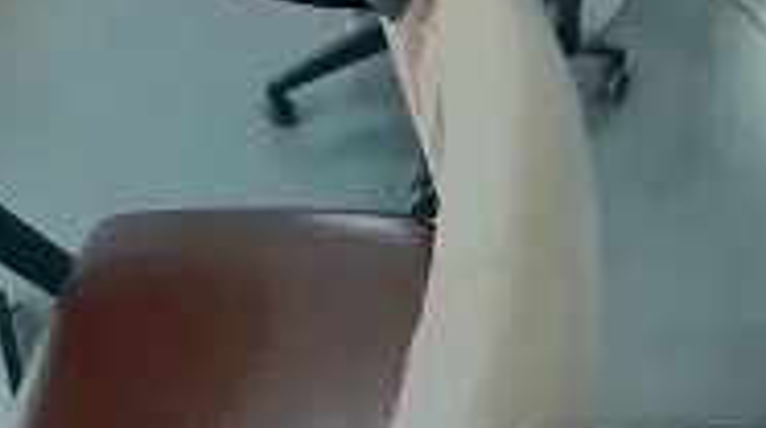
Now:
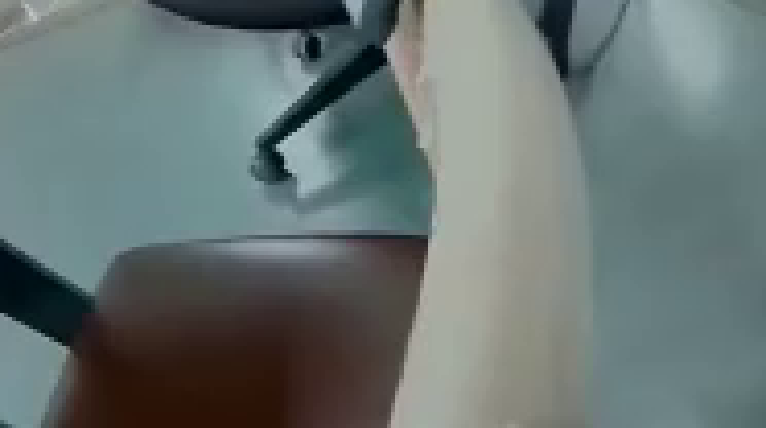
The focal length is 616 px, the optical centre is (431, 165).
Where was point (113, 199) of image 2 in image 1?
[148, 96]
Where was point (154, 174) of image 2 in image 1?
[189, 83]
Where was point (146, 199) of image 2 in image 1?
[173, 105]
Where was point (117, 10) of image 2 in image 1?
out of view
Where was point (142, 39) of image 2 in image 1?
out of view
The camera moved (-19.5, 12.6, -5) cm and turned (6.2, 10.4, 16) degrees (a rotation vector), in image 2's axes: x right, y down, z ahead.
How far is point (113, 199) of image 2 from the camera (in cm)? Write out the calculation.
In image 1: (148, 96)
Lens distortion: too large to triangulate
Depth by eye ~ 128.5 cm
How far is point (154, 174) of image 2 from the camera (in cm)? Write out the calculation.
In image 1: (189, 83)
Lens distortion: too large to triangulate
Depth by eye ~ 130.2 cm
